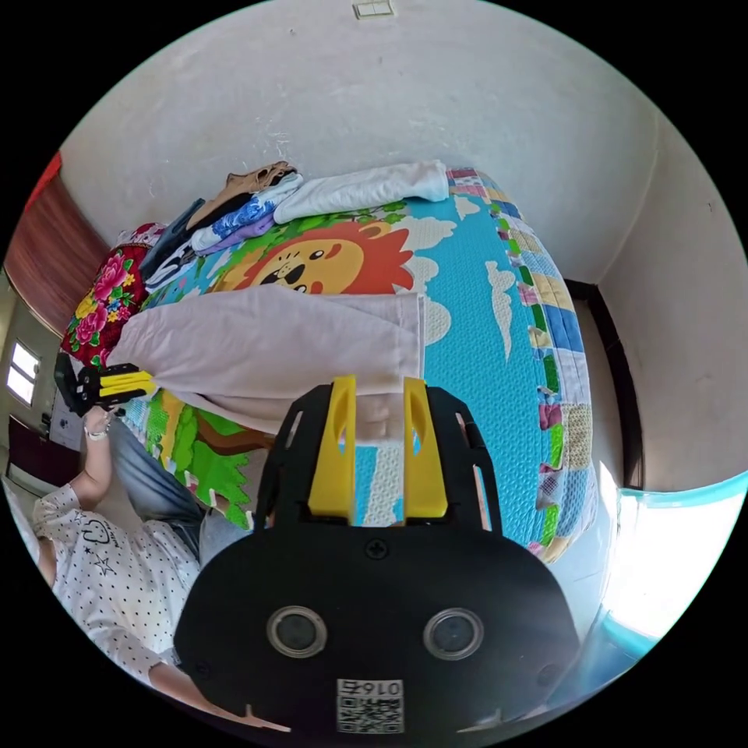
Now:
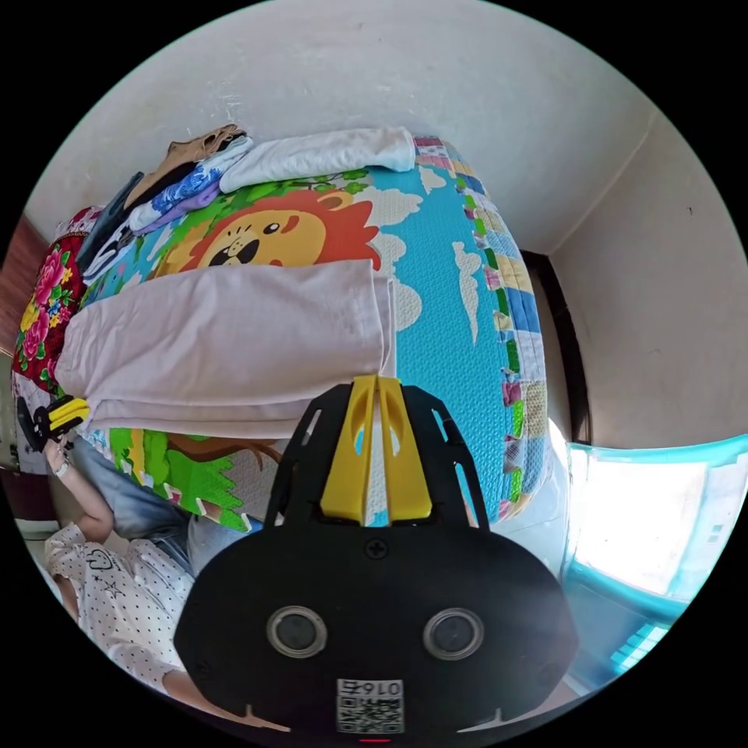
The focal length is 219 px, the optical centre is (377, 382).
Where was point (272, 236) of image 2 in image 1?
[316, 261]
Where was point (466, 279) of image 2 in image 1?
[499, 295]
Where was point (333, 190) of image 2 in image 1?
[373, 221]
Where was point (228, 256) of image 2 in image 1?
[277, 278]
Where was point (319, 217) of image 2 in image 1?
[359, 245]
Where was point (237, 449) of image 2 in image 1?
[255, 448]
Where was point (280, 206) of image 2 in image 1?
[325, 235]
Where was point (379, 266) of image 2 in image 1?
[412, 285]
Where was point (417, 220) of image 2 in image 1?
[450, 244]
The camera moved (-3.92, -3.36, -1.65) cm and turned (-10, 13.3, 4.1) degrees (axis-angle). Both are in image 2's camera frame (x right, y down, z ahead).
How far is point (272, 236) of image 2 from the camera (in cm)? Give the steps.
Match in image 1: (316, 261)
Lens distortion: too large to triangulate
Depth by eye ≈ 38.2 cm
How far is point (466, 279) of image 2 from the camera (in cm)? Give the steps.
Match in image 1: (499, 295)
Lens distortion: too large to triangulate
Depth by eye ≈ 34.4 cm
